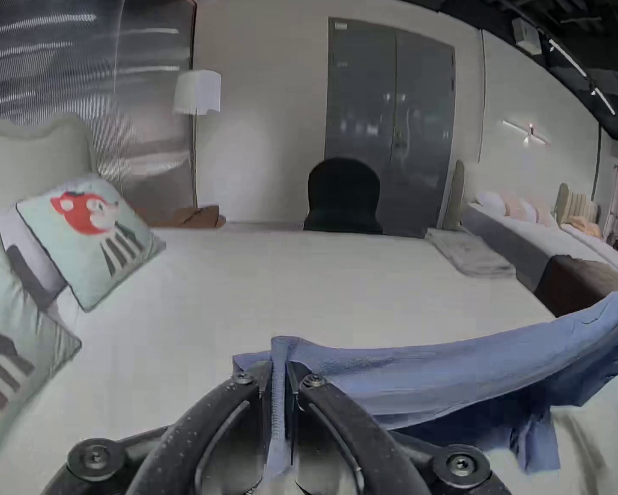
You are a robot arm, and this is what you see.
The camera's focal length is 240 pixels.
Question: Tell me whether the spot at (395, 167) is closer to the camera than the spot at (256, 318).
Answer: no

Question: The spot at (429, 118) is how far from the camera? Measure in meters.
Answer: Roughly 2.20 m from the viewpoint.

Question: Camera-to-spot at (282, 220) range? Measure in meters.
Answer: Roughly 2.55 m.

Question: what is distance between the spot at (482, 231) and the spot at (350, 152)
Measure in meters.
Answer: Around 1.53 m, point to point.

